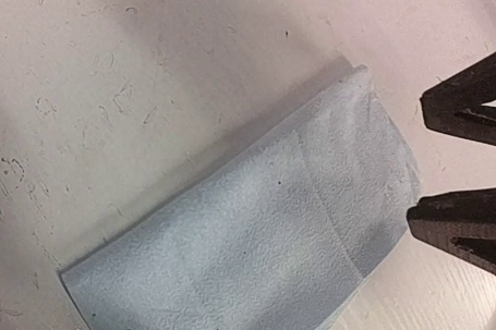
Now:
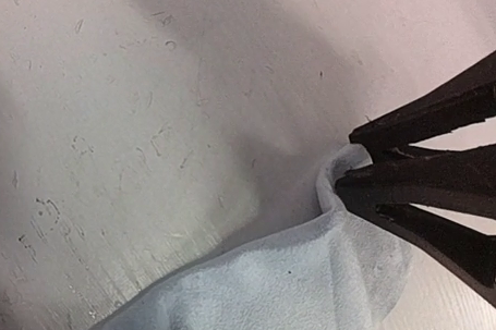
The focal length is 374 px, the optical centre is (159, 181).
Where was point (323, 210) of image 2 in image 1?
moved
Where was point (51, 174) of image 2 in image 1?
[16, 134]
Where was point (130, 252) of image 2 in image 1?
[95, 207]
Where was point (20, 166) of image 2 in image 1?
out of view
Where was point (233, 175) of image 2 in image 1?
[199, 130]
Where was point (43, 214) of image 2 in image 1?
[8, 172]
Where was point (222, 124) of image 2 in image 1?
[185, 81]
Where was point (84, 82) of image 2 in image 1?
[47, 48]
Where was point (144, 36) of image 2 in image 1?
[105, 4]
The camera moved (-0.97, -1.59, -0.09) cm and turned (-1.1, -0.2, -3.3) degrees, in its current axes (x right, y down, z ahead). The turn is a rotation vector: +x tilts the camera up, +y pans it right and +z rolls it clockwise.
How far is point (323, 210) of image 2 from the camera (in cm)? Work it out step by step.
In image 1: it moved, so can't triangulate
Depth by eye ≈ 12.2 cm
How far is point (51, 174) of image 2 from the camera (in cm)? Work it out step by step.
In image 1: (16, 134)
Lens distortion: too large to triangulate
Depth by eye ≈ 10.2 cm
